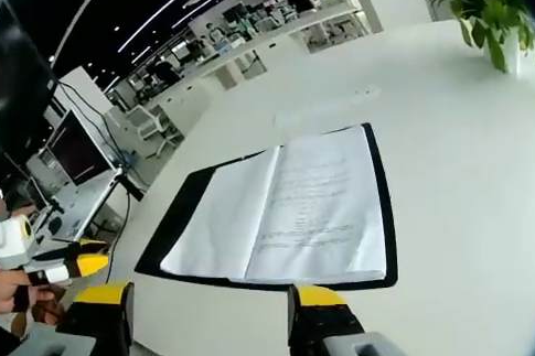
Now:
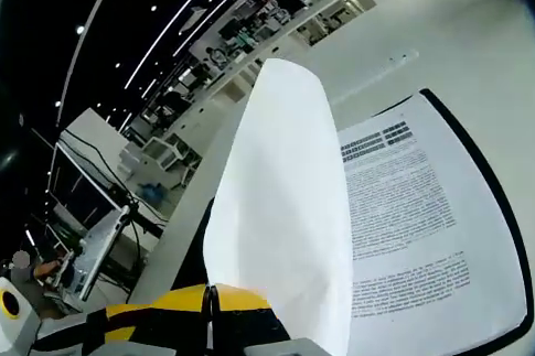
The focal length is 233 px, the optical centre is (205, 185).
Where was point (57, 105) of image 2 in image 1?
[51, 59]
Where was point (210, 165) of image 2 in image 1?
[191, 144]
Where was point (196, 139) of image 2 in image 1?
[179, 115]
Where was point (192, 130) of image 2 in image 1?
[177, 105]
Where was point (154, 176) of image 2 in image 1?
[132, 143]
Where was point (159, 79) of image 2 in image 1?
[153, 48]
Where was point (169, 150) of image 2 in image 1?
[151, 120]
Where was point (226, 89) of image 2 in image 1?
[218, 73]
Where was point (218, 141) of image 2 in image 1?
[202, 124]
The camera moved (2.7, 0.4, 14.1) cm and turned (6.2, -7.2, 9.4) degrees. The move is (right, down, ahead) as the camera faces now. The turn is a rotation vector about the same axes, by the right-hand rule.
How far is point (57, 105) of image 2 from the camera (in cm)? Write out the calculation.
Match in image 1: (51, 59)
Lens distortion: too large to triangulate
Depth by eye ≈ 333.5 cm
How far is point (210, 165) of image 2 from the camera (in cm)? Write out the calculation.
Match in image 1: (191, 144)
Lens distortion: small
Corrected for the turn = (191, 144) rotated by (-6.2, 7.2, -9.4) degrees = (216, 170)
Parallax in x = 216 − 210 = 6 px, too small to triangulate
Depth by eye ≈ 74.5 cm
